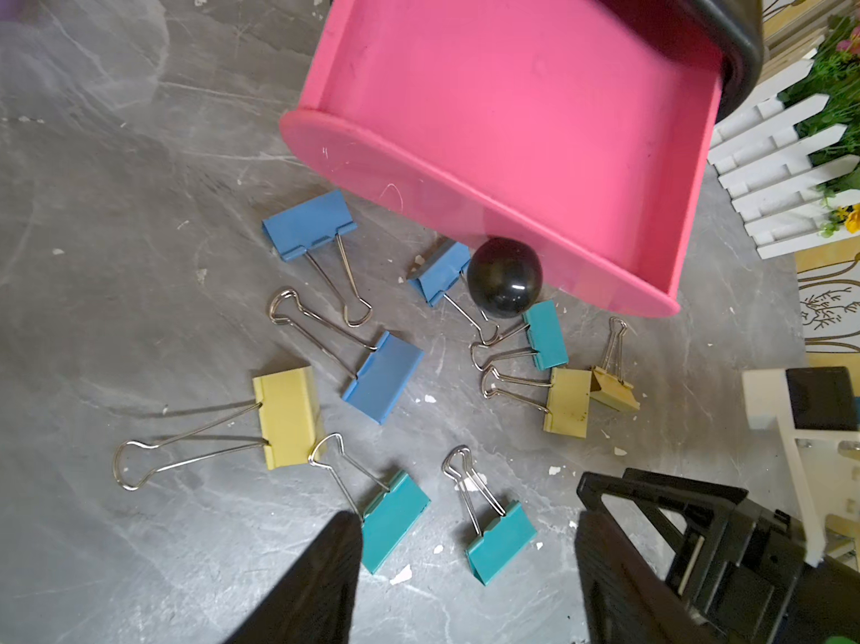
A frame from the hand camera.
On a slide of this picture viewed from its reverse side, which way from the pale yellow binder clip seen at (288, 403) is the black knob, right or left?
left
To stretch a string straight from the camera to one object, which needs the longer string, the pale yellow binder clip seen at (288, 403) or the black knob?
the pale yellow binder clip
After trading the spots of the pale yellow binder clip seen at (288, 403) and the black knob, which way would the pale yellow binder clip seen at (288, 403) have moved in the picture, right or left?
right
